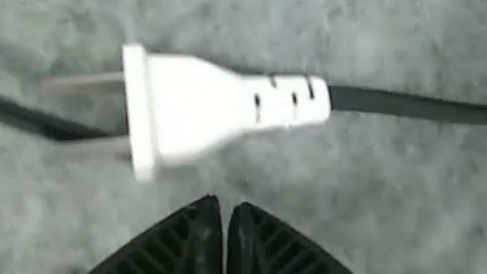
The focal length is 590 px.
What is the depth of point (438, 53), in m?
0.156
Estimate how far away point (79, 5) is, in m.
0.131
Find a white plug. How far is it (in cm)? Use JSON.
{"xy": [190, 104], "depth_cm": 13.2}
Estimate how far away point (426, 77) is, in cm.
15.7
